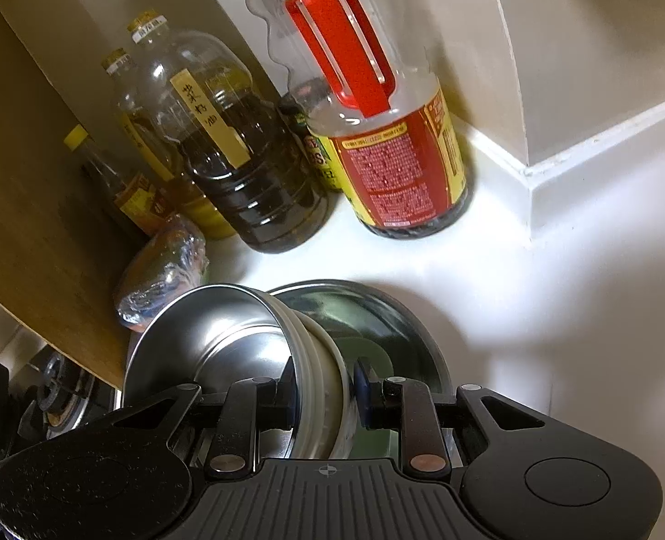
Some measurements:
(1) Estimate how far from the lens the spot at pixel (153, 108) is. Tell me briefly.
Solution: The distance between the lens and the spot at pixel (153, 108) is 25.6 cm.
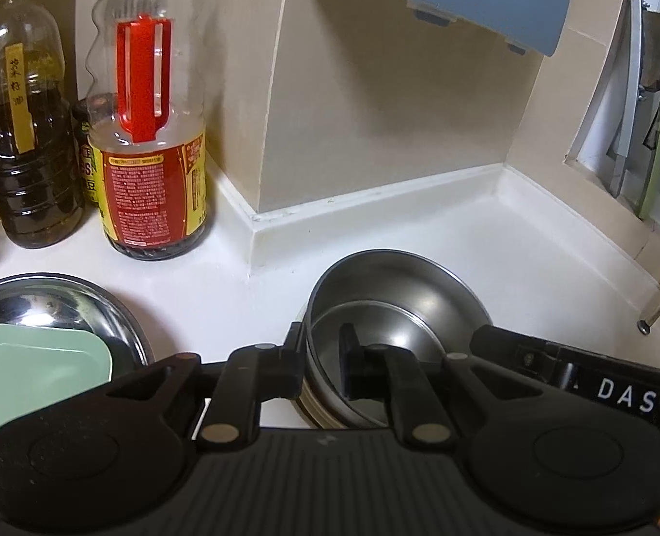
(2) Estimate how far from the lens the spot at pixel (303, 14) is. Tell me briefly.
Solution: The distance between the lens and the spot at pixel (303, 14) is 20.7 cm.
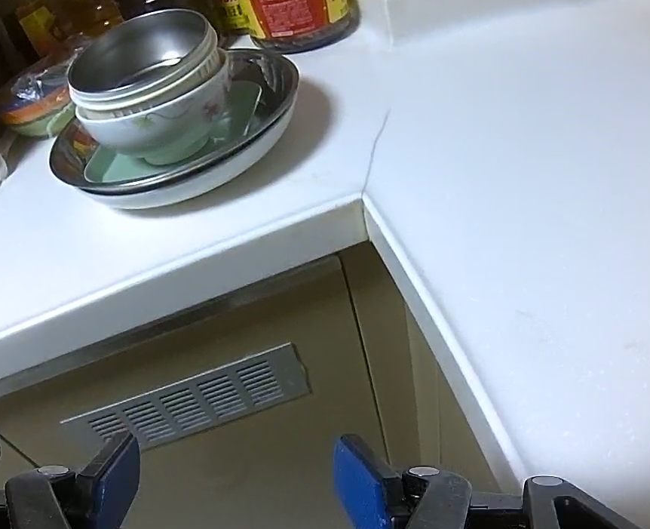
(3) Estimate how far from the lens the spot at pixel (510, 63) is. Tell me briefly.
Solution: The distance between the lens and the spot at pixel (510, 63) is 47.5 cm.
